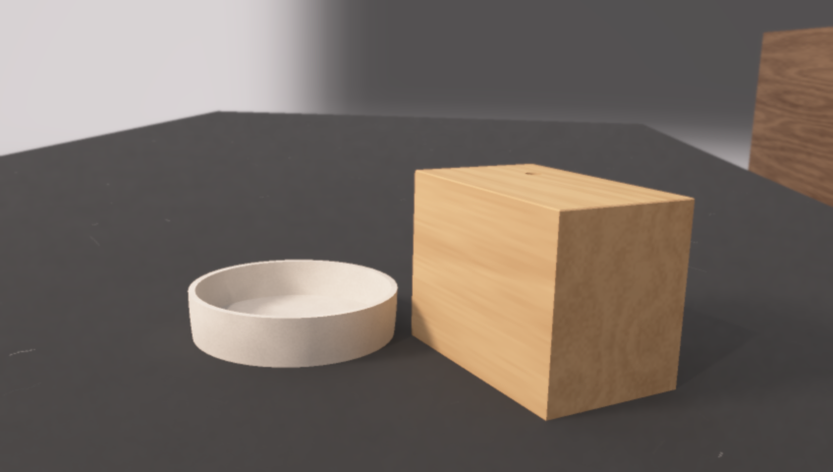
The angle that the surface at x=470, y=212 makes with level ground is 90°.
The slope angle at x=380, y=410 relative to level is 0°.
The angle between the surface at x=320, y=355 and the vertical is 5°.
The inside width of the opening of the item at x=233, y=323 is 8.8 centimeters.
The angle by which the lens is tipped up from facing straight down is 77°.
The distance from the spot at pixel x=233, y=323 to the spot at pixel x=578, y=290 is 13.9 centimeters.
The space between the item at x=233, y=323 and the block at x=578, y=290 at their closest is 0.7 centimeters.
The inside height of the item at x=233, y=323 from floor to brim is 1.7 centimeters.
